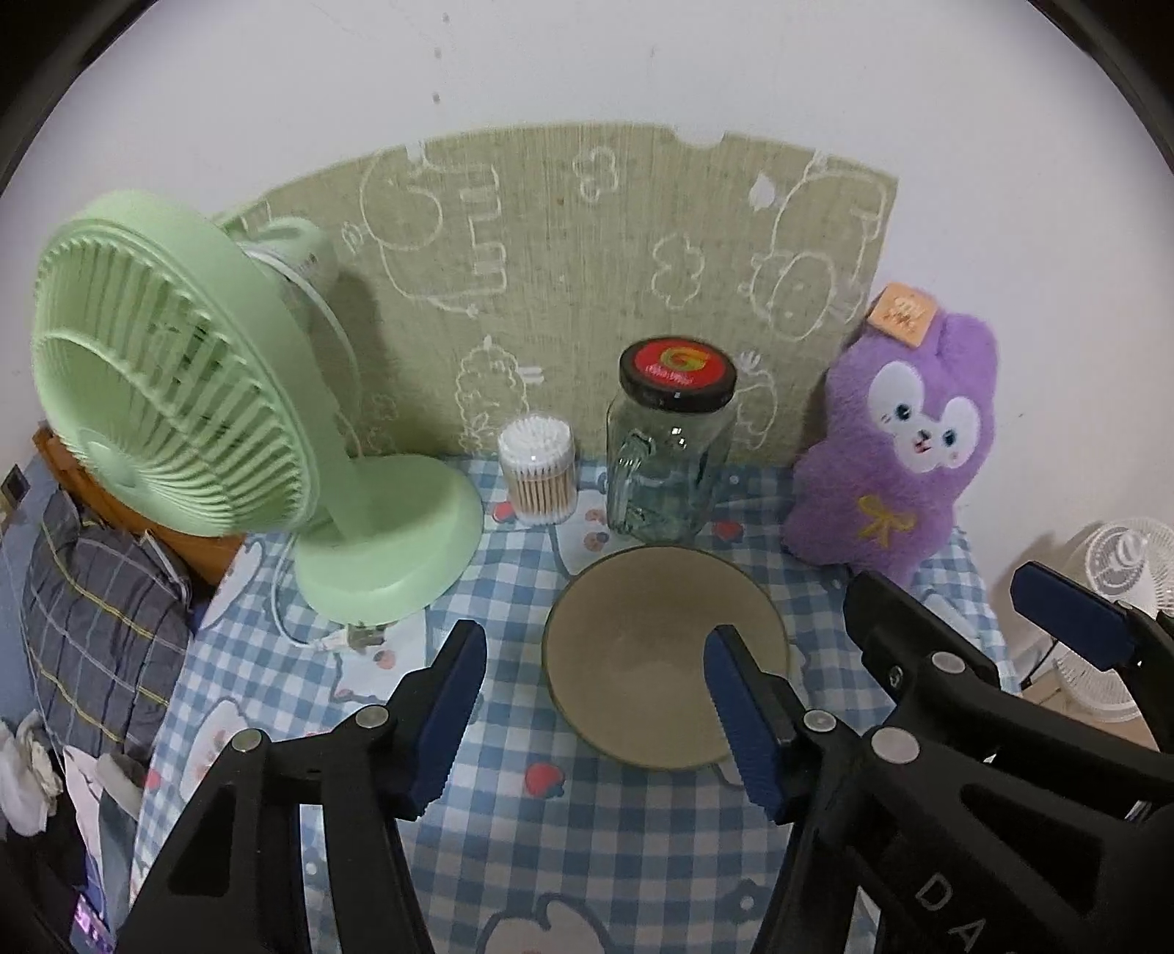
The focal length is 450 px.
If x increases rightward in the image, is the image x of the green desk fan minus the image x of the purple plush rabbit negative or positive?
Answer:
negative
Which way does the green desk fan travel if it's shoved inward, toward the photo's middle, right or left?
Answer:
right
Would turning the camera to the right make the purple plush rabbit drift toward the edge of the frame?
Answer:
no
